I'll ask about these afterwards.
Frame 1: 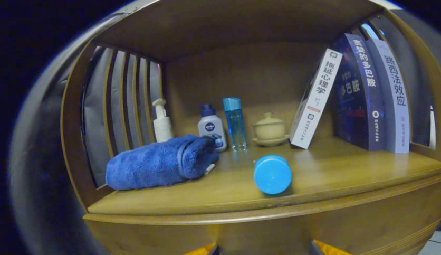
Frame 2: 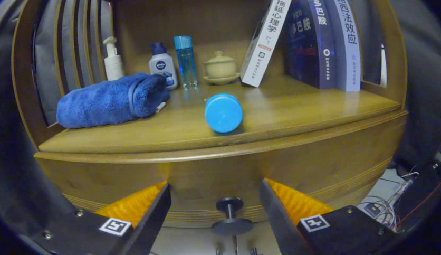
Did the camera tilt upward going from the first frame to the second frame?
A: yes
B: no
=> B
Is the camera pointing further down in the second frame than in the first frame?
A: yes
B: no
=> A
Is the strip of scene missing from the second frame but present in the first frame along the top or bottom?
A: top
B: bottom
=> A
